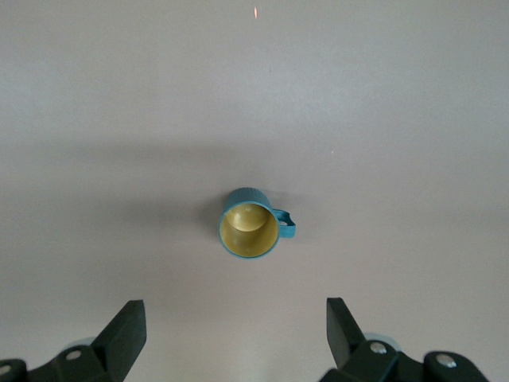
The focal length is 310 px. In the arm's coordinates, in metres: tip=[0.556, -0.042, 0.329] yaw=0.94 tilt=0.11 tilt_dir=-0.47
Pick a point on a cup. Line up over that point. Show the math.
Cup: at (251, 227)
Spot straight below the gripper: (243, 183)
Gap right in the picture: about 0.011 m
Gap up in the picture: about -0.070 m
Picture right, in the arm's axes = (cos(yaw), sin(yaw)) = (cos(0.94), sin(0.94)) = (0.590, 0.808)
Picture up, in the arm's axes = (-sin(yaw), cos(yaw)) = (-0.808, 0.590)
Move = gap right * picture right + gap up * picture up = 0.011 * (0.590, 0.808) + (-0.070) * (-0.808, 0.590) = (0.063, -0.032) m
Goal = tip + move = (0.556, -0.042) + (0.063, -0.032) = (0.619, -0.074) m
Distance to move = sqrt(0.063^2 + (-0.032)^2) = 0.071 m
Already lined up (within 0.02 m)? 0.071 >= 0.02, so no
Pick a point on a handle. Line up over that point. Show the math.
Handle: at (287, 230)
Spot straight below the gripper: (243, 183)
Gap right in the picture: about 0.059 m
Gap up in the picture: about -0.050 m
Picture right, in the arm's axes = (cos(yaw), sin(yaw)) = (cos(0.94), sin(0.94)) = (0.590, 0.808)
Picture up, in the arm's axes = (-sin(yaw), cos(yaw)) = (-0.808, 0.590)
Move = gap right * picture right + gap up * picture up = 0.059 * (0.590, 0.808) + (-0.050) * (-0.808, 0.590) = (0.075, 0.018) m
Goal = tip + move = (0.556, -0.042) + (0.075, 0.018) = (0.631, -0.024) m
Distance to move = sqrt(0.075^2 + 0.018^2) = 0.077 m
Already lined up (within 0.02 m)? 0.077 >= 0.02, so no
